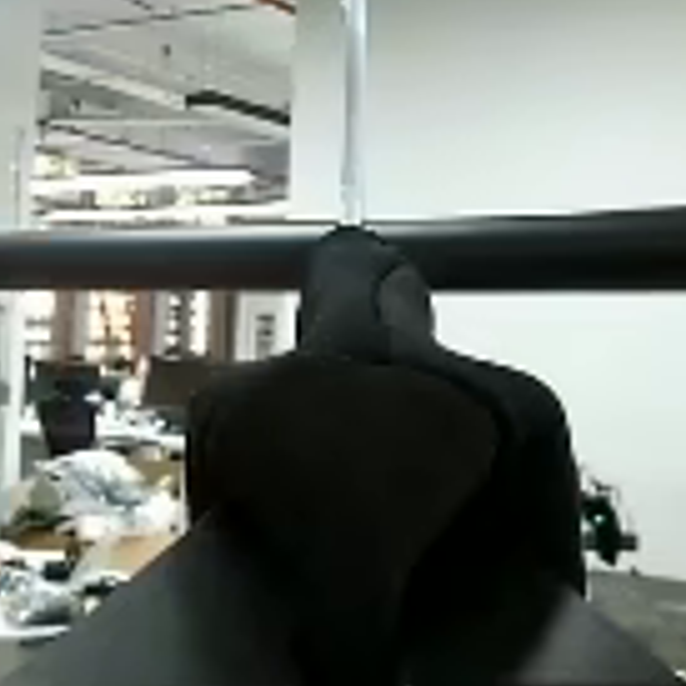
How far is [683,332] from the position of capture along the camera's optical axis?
3237 mm

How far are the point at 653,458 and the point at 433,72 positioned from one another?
1421 mm

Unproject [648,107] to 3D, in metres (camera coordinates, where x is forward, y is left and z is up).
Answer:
(3.356, -0.891, 0.687)

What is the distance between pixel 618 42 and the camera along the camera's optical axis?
342.8 cm

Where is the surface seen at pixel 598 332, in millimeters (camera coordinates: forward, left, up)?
(3348, -744, 29)

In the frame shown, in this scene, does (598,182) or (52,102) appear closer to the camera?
(598,182)

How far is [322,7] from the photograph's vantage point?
13.053ft

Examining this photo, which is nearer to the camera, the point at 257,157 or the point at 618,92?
the point at 618,92

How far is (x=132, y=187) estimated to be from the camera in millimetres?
5471

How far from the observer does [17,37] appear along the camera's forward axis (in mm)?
4592

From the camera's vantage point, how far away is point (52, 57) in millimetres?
5170

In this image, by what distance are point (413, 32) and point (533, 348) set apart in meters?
1.14

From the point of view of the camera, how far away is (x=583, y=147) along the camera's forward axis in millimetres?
3431

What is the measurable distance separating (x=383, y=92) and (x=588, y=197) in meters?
0.82

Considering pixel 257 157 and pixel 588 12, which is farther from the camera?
pixel 257 157

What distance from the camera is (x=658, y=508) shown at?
3200 millimetres

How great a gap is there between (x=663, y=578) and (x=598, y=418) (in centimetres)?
47.9

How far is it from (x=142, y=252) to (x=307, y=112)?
3.59 meters

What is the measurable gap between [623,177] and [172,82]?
2.68m

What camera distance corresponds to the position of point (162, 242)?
0.44 metres

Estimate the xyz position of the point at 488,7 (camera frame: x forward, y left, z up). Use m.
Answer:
(3.658, -0.462, 1.069)
